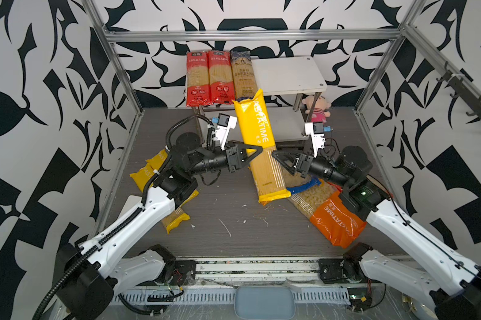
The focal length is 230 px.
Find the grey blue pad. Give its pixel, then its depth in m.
(251, 301), 0.680 m
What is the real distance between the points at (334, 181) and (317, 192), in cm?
31.7
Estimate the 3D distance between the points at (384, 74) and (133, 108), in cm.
126.7
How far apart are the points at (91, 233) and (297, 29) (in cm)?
113.9
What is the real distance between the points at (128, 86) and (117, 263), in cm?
85.8
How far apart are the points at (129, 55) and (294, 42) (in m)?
0.73
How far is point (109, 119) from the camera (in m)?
1.02
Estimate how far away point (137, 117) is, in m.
1.28
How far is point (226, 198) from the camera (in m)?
0.93
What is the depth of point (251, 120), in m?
0.61
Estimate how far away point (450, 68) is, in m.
0.72
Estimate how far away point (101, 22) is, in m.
0.91
